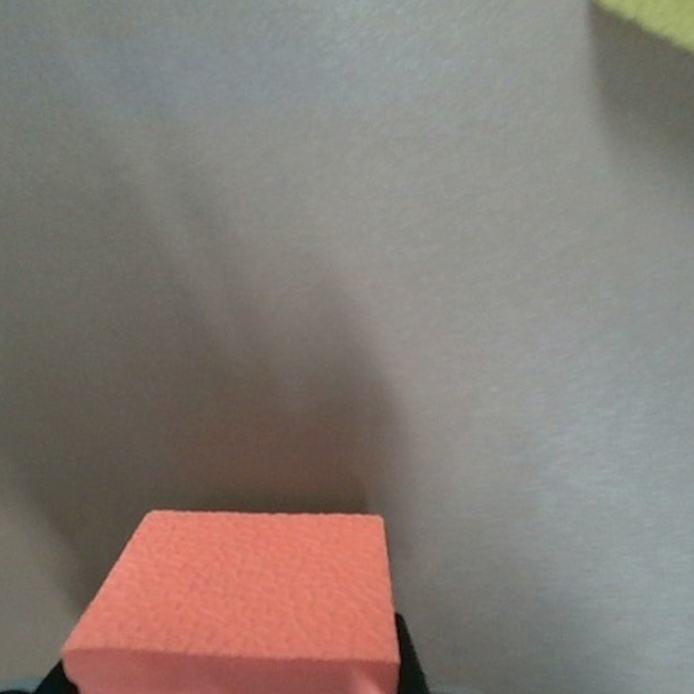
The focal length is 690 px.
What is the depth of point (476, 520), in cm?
17.6
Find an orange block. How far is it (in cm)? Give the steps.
Location: (229, 659)
Endpoints: (66, 669), (396, 669)
Apparent size = 396 - 66 = 330 px
Actual size ≈ 5.9 cm
Distance from the camera = focal length * actual size / apparent size = 690 * 5.9 / 330 = 12.3 cm
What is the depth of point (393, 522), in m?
0.18
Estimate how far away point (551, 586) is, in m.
0.18
